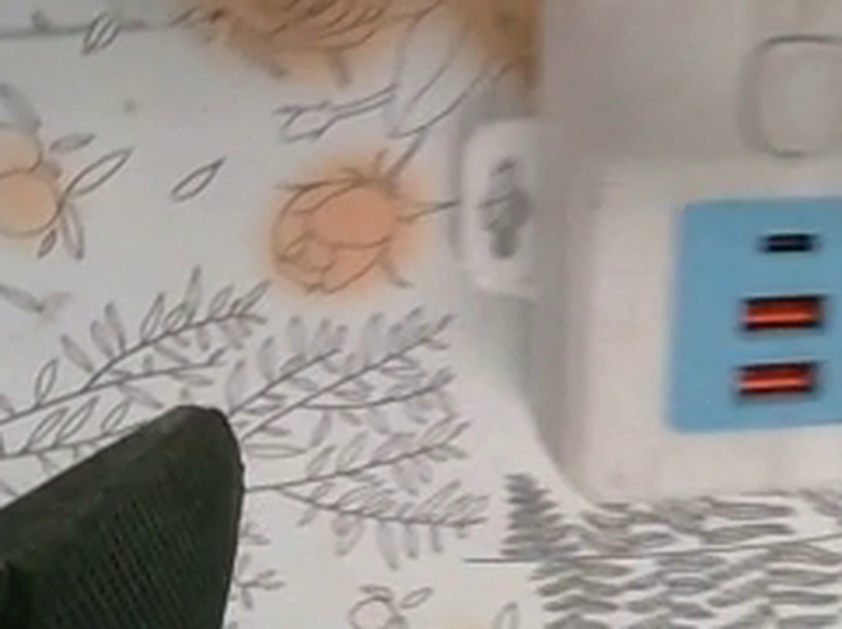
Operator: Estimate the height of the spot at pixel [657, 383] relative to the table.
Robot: 3.1 cm.
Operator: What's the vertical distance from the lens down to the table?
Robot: 20.4 cm.
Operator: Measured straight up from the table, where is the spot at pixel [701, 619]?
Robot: 0.0 cm.
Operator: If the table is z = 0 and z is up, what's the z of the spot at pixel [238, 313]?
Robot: 0.0 cm.
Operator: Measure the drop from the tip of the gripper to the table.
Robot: 7.0 cm.
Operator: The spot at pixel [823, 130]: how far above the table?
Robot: 3.1 cm.
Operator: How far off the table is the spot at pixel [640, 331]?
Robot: 3.1 cm.
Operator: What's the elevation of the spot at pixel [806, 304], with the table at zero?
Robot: 2.9 cm.
